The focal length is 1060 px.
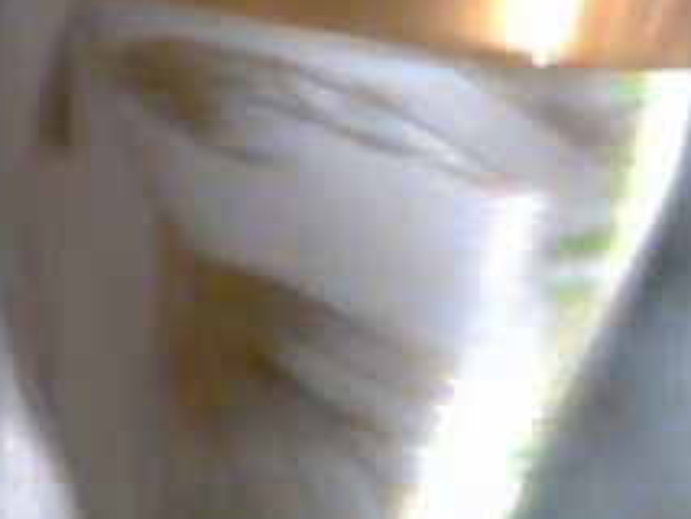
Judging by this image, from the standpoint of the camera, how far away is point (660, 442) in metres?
0.154

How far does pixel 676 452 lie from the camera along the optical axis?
15.5 cm

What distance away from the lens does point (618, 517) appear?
0.512 feet

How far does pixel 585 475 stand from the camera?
153 mm

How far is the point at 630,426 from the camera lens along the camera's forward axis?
0.498ft
